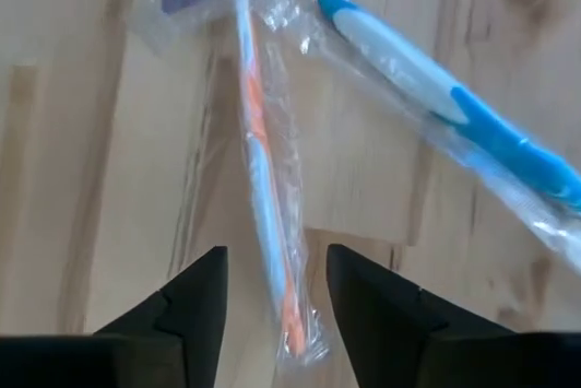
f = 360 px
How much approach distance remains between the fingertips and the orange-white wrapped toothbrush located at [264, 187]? 33 mm
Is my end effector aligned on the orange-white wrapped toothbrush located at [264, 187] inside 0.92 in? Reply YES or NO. YES
